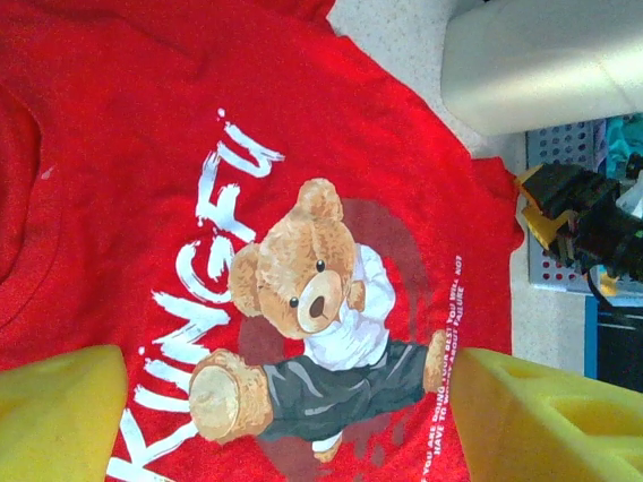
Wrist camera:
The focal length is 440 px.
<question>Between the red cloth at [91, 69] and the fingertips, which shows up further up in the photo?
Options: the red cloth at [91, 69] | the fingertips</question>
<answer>the red cloth at [91, 69]</answer>
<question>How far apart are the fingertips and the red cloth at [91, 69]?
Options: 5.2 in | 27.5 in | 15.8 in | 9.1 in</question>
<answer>9.1 in</answer>
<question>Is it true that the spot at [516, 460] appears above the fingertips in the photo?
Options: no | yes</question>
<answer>no</answer>
